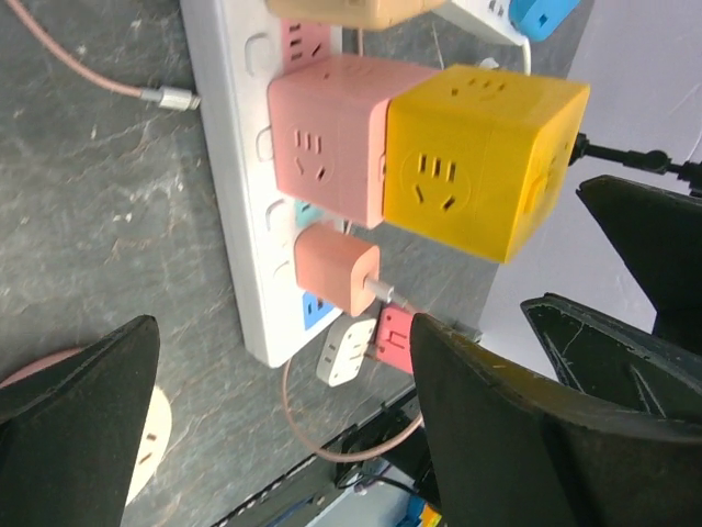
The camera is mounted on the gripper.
[request] The plug seen at <350, 334> - right of the hand or not?
[reply] yes
[request] How far in the gripper's pointing direction does the plug seen at <350, 334> lie beyond the fingertips? (in centimeters) Just the number.
[reply] 13.6
